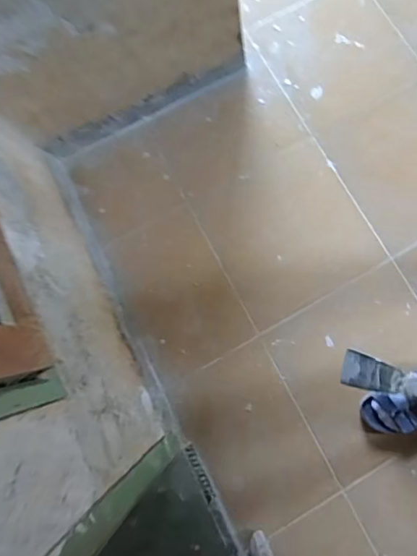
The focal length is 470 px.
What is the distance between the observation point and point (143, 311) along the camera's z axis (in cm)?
125.1

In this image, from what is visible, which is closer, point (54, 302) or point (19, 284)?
point (19, 284)

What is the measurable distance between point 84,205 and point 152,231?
0.618 ft

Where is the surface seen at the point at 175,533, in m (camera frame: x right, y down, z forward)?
(-0.062, 0.537, 1.172)

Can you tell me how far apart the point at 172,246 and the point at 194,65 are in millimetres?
488

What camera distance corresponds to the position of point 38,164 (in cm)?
117.3

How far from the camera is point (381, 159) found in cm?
121.4

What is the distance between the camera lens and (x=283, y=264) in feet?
3.98

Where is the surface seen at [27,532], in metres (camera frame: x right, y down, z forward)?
(-0.183, 0.252, 0.573)

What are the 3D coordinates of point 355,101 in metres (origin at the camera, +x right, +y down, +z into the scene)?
(0.417, -0.510, 1.231)

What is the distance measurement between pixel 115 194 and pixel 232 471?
738mm

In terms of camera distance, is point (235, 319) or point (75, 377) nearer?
point (75, 377)

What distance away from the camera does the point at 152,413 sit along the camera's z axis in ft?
3.65

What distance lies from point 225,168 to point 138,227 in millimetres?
279

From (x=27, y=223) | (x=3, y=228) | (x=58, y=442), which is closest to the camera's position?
(x=58, y=442)

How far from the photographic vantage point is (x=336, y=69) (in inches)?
48.99

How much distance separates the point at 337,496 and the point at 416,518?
0.571ft

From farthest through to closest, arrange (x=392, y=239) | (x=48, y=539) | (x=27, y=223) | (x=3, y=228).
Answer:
1. (x=392, y=239)
2. (x=27, y=223)
3. (x=3, y=228)
4. (x=48, y=539)

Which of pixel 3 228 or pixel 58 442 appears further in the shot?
pixel 3 228

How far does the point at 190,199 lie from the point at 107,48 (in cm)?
43.8

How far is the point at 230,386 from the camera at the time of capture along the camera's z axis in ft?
4.00

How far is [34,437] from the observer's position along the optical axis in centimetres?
67.5

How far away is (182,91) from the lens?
1236 millimetres
